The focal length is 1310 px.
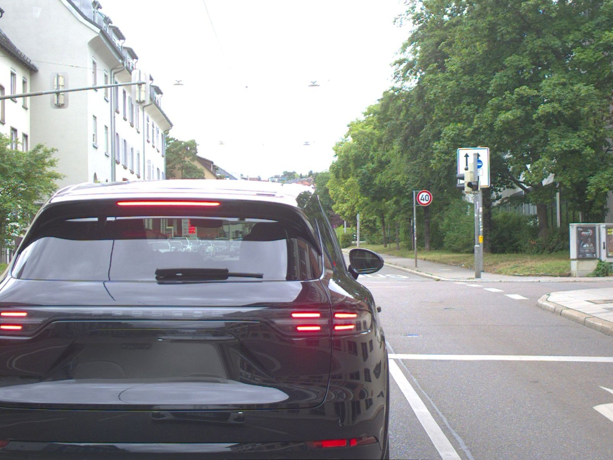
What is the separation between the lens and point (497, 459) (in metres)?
8.29

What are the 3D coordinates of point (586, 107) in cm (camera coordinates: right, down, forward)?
(860, -375, 4028)

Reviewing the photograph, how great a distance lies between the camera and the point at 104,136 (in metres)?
69.6

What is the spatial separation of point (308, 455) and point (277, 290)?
679 mm

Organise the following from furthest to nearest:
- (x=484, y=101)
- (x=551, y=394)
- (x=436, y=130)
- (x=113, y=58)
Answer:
(x=113, y=58) > (x=436, y=130) > (x=484, y=101) > (x=551, y=394)

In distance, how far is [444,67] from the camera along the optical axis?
4637 centimetres

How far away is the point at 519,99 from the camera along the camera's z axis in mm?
41598

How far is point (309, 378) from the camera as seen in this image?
5.36 meters

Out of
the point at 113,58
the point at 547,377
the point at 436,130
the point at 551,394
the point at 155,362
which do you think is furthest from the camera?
the point at 113,58

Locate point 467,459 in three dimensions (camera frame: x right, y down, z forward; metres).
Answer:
(1.00, 1.42, 8.19)

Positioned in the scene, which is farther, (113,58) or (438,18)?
(113,58)

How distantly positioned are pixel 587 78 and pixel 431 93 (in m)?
12.4

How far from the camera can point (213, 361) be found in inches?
209

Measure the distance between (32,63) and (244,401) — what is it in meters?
62.5

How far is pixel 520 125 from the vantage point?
146 ft

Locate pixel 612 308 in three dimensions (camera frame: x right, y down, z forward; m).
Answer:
(4.65, 1.17, 19.92)

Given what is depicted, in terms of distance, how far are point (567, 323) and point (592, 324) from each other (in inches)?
19.0

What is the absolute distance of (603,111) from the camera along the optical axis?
4092 cm

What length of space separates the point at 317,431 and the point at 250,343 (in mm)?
447

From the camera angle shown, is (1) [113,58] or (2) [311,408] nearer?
(2) [311,408]

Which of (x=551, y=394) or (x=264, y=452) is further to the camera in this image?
(x=551, y=394)

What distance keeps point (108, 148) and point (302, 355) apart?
6687cm

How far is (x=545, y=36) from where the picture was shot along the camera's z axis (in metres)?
41.8
